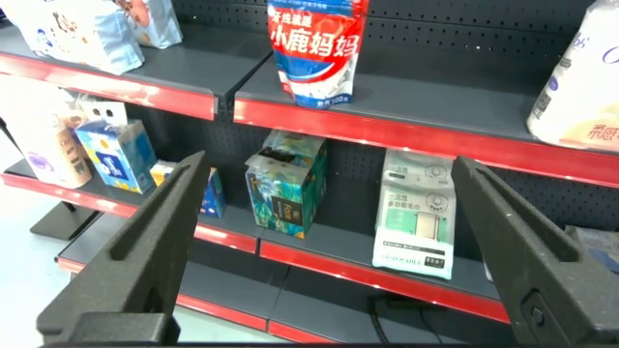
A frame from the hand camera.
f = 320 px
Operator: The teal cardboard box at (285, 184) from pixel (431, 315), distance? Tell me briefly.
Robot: Between the teal cardboard box at (285, 184) and pixel (431, 315), the distance is 667 millimetres.
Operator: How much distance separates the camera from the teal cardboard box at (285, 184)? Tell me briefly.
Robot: The teal cardboard box at (285, 184) appears at a camera distance of 651 millimetres.
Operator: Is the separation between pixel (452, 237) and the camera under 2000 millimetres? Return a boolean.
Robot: true
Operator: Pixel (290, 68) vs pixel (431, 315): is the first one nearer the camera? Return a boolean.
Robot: true
